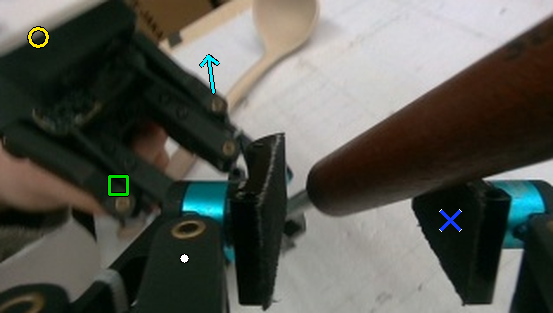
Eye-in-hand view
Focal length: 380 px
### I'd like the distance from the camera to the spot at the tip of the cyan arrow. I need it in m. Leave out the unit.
0.470

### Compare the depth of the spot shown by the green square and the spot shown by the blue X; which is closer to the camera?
spot shown by the blue X

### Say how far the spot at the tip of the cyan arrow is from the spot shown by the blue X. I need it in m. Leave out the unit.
0.430

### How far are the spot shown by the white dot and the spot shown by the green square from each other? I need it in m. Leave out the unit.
0.103

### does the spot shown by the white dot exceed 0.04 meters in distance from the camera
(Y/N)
Y.

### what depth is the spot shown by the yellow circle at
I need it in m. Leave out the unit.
0.148

